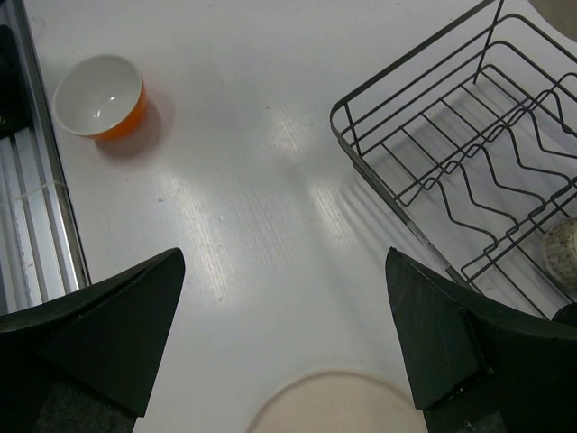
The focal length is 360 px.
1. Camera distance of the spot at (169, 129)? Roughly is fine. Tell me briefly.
The distance between the lens and the spot at (169, 129) is 0.46 metres.
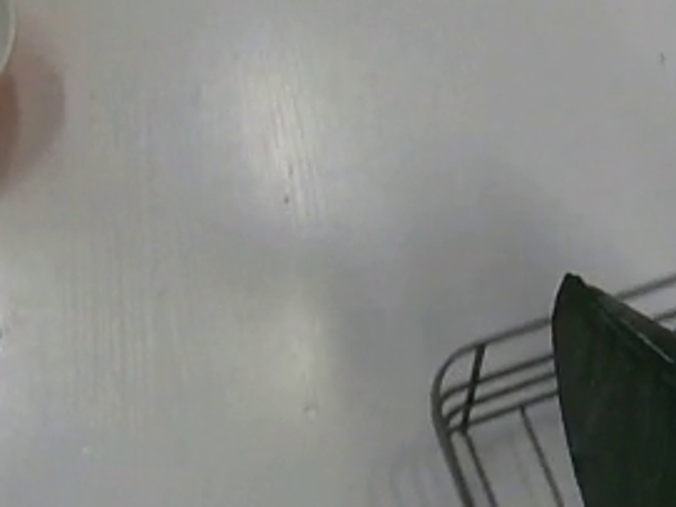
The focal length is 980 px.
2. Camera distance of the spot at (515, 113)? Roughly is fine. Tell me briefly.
The distance between the lens and the spot at (515, 113) is 0.54 metres.
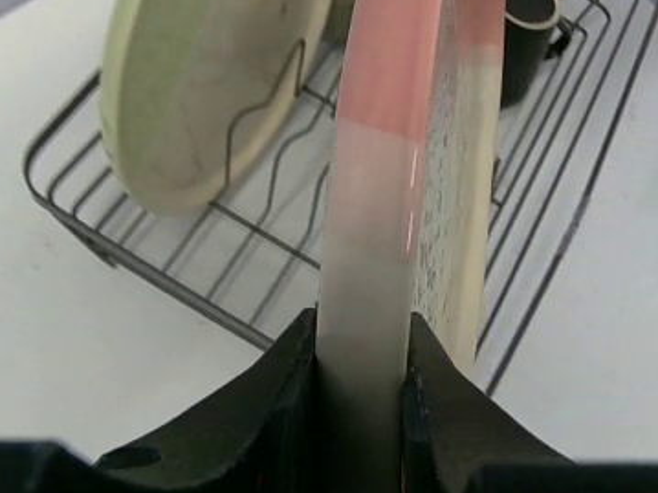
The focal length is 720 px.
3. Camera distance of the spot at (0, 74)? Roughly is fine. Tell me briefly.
The distance between the lens and the spot at (0, 74) is 0.48 metres.
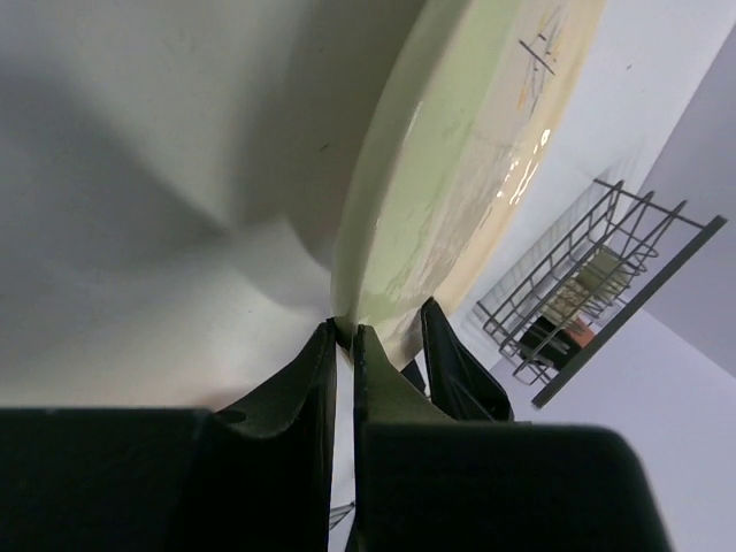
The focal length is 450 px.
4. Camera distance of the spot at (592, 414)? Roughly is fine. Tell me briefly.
The distance between the lens and the spot at (592, 414) is 0.88 metres.
